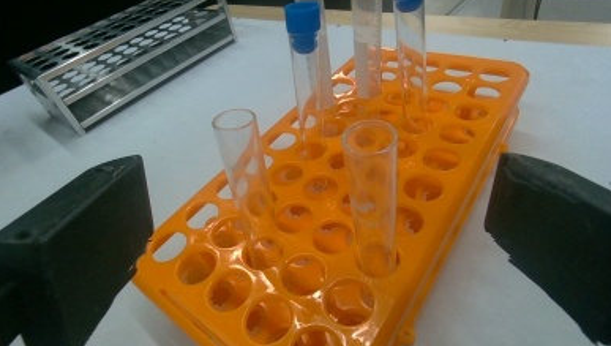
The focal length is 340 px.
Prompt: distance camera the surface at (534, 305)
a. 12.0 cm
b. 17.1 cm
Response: b

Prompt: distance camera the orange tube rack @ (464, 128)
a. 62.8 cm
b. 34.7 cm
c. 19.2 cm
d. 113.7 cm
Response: c

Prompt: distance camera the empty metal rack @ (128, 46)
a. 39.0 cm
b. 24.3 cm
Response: a

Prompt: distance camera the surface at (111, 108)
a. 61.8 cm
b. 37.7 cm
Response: b

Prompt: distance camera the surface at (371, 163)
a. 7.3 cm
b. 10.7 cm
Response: b

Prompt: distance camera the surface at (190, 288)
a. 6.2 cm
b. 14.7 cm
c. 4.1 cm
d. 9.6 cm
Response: b

